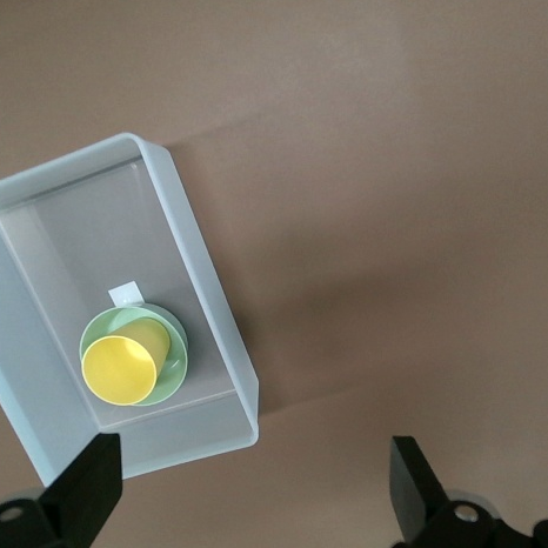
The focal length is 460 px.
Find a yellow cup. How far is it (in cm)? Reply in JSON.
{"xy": [122, 365], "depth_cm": 45.7}
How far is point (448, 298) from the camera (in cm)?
51.5
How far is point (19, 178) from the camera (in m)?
0.397
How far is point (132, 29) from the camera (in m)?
0.460
